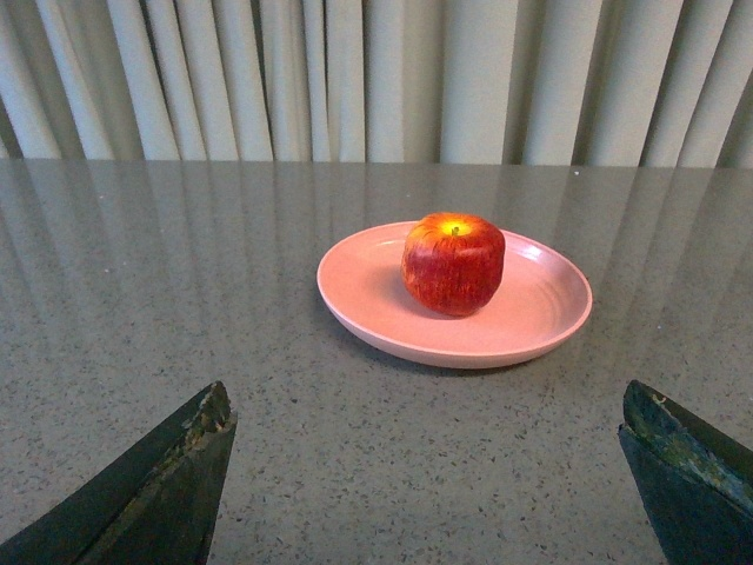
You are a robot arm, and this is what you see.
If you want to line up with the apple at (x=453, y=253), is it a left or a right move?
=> My answer: right.
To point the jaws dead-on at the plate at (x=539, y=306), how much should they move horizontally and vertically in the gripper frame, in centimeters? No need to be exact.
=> Move 11 cm right and 12 cm down.
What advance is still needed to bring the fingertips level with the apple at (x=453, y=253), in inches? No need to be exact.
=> Approximately 8 in.
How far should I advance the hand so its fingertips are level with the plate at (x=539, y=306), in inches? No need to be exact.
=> I'd say 9 in.
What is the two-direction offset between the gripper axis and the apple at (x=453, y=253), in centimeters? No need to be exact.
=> Shift 4 cm right and 6 cm down.
